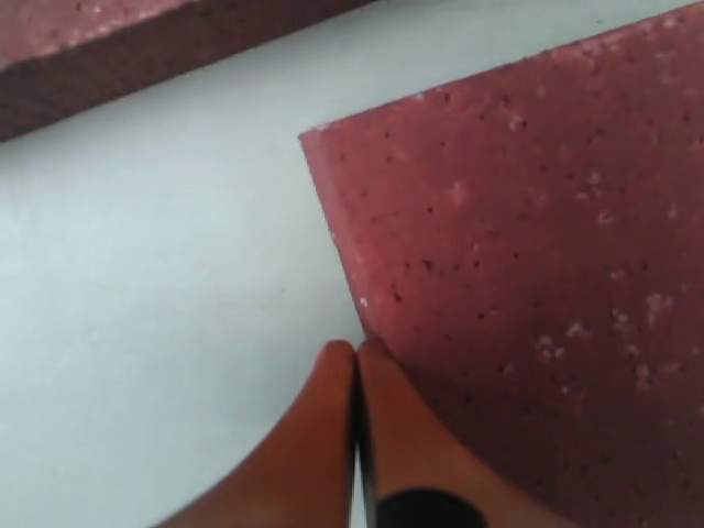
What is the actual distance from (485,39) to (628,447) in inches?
4.52

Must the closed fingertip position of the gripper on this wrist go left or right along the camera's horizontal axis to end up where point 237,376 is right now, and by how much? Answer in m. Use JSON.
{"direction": "left", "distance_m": 0.034}

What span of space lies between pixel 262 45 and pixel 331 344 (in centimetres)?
8.5

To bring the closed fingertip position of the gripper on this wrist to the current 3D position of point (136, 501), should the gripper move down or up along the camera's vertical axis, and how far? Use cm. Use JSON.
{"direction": "down", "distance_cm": 4.2}

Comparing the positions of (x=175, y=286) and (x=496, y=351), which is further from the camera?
(x=175, y=286)

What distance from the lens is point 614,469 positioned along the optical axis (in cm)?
11.5

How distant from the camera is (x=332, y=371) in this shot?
10.0cm

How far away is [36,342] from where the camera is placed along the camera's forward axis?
0.478ft

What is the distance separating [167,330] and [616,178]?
0.389ft

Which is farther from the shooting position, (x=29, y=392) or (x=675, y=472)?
(x=29, y=392)

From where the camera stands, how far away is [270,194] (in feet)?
0.504

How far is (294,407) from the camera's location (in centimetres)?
8.8

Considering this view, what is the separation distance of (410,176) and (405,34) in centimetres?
6.5

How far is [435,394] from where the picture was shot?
112mm

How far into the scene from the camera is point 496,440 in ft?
0.370

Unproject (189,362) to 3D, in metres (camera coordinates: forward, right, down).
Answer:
(0.153, -0.045, 0.035)

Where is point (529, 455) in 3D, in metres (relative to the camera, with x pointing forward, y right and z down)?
(0.113, 0.037, 0.045)

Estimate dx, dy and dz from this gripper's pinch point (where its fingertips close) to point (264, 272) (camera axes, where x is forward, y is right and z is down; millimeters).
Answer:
(36, -26, -22)

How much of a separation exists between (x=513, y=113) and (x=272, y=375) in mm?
98

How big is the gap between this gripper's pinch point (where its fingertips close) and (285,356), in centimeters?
4.4

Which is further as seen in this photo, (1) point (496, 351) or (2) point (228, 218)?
(2) point (228, 218)

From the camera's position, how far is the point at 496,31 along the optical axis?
0.162m

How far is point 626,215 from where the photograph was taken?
114 mm

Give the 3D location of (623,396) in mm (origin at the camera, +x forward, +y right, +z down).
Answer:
(115, 57, 33)

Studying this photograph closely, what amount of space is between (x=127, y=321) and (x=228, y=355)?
1.14 inches
